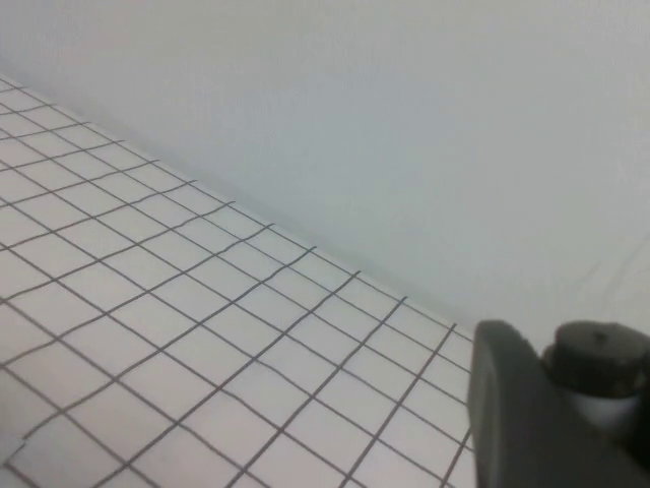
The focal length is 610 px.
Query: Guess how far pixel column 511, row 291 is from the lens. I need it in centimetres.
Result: 51.1 cm.
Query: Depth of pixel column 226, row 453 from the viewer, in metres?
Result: 0.350 m.
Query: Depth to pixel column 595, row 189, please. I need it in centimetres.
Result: 45.2 cm.
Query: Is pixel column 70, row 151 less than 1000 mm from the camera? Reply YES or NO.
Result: YES.
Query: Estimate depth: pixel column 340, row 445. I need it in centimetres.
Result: 37.9 cm.
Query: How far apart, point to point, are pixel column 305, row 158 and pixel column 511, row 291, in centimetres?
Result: 21.7 cm.
